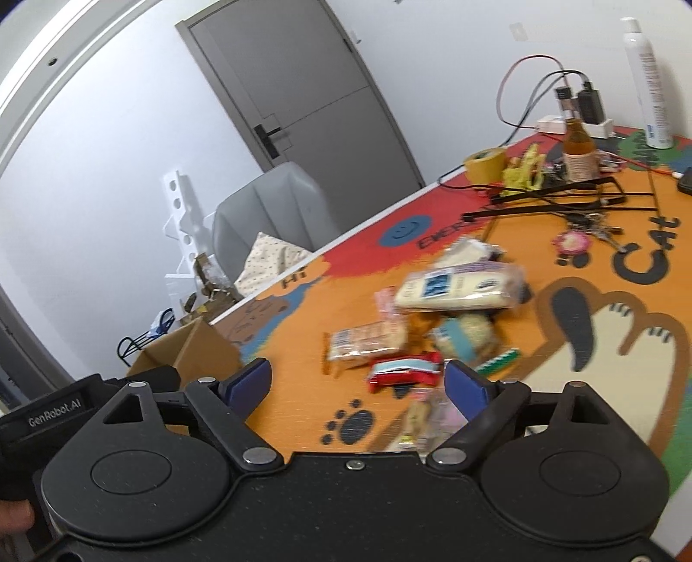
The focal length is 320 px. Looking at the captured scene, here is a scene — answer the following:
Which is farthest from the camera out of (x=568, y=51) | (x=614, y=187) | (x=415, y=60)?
(x=415, y=60)

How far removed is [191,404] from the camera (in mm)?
75

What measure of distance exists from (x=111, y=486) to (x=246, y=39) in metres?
2.206

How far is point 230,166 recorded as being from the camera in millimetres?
1813

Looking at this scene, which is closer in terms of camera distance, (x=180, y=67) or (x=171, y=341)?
(x=171, y=341)

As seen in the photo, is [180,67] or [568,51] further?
[180,67]

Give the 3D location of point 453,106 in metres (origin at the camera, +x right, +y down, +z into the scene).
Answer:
(0.414, -0.750, 1.167)

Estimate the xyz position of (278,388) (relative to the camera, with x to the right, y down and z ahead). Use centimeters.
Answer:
(-9.1, 12.3, 36.5)

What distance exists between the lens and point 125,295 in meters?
1.947

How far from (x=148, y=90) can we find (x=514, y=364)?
228.5 centimetres

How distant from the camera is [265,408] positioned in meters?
0.344

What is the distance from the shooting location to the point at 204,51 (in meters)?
1.444

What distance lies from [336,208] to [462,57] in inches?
52.06

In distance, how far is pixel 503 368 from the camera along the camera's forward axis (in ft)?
0.791

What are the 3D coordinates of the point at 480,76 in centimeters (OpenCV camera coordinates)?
(42.7, -71.0, 87.4)

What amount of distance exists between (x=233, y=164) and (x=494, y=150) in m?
1.720

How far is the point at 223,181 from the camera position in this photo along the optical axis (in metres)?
1.837

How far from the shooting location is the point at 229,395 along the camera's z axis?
0.098m

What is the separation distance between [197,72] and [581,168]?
2.072 meters

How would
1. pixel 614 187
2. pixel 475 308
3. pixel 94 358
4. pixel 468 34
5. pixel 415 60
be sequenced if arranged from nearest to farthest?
pixel 475 308 → pixel 614 187 → pixel 468 34 → pixel 415 60 → pixel 94 358

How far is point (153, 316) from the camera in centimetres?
205.6

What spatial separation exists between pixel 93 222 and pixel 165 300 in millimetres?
802

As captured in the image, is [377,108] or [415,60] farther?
[377,108]
